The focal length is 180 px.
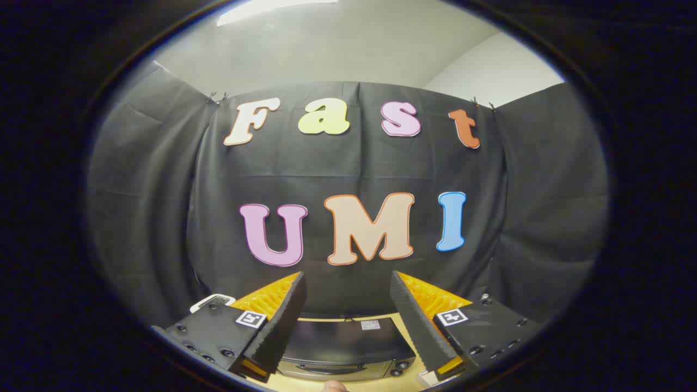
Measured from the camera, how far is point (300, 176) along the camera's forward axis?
0.690 meters

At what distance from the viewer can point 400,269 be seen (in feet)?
2.247

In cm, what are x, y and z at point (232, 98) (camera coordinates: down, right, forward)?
(-73.9, -73.8, 71.4)

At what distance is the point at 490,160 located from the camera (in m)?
0.797

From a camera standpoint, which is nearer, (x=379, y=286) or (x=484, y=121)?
(x=379, y=286)

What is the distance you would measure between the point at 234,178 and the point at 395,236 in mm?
751

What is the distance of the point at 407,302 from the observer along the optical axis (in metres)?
0.098

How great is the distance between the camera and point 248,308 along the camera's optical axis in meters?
0.072

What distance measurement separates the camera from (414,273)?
0.691 meters

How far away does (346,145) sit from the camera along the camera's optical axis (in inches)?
28.30

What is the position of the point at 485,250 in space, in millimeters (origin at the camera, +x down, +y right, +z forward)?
(309, 751, 764)

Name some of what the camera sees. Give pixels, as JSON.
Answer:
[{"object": "toaster oven", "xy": [346, 348]}, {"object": "light wooden-looking table", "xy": [405, 326]}, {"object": "long bar handle", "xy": [316, 370]}]

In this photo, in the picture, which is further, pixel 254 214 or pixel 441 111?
pixel 441 111

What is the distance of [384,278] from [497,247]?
0.793m

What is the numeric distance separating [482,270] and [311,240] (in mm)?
943

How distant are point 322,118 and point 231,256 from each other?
2.744 feet

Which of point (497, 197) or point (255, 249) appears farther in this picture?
point (497, 197)

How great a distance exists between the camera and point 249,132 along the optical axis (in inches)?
27.59
